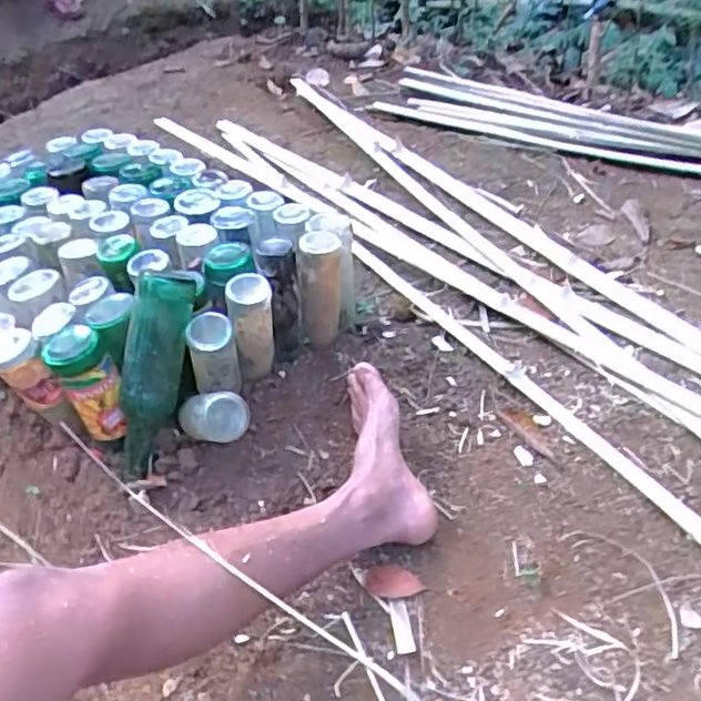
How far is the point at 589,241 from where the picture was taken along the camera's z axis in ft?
4.07

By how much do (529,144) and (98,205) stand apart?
3.160 feet

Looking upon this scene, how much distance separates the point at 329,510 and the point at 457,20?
7.736ft

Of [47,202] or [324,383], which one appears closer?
[324,383]

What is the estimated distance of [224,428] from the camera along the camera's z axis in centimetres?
79.0

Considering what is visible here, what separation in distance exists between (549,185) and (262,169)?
0.62 meters

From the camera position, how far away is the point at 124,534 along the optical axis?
82.9 cm

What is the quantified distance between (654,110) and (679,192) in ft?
1.41

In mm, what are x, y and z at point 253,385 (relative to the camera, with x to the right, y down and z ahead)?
(-141, 51, 950)

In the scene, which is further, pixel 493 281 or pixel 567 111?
pixel 567 111

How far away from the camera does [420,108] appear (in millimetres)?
1641

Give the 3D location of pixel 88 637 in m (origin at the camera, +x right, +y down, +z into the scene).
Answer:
(-0.209, 0.228, 0.522)

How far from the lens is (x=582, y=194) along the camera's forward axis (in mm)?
1365

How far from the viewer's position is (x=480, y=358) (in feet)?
3.37

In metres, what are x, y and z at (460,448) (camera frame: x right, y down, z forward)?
(0.151, 0.134, 0.899)

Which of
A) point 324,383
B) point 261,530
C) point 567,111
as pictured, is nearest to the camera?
point 261,530

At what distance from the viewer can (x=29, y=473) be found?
925 millimetres

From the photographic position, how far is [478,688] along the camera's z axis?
69.3cm

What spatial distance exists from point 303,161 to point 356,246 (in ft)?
1.32

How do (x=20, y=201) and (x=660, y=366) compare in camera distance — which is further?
(x=20, y=201)

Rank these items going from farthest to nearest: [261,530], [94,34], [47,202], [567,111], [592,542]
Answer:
[94,34], [567,111], [47,202], [592,542], [261,530]

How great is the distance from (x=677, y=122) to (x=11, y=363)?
1583 millimetres

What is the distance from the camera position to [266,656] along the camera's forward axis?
72.4cm
